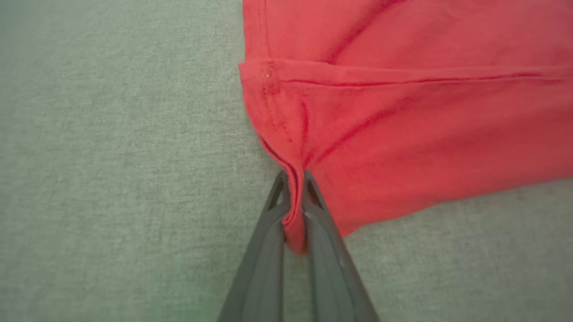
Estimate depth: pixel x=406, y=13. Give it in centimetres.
16.4cm.
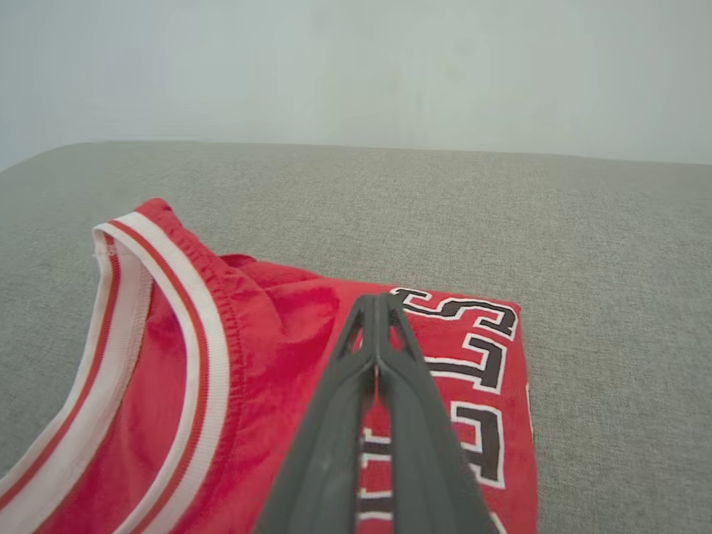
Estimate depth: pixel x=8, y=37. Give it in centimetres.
66.5cm.
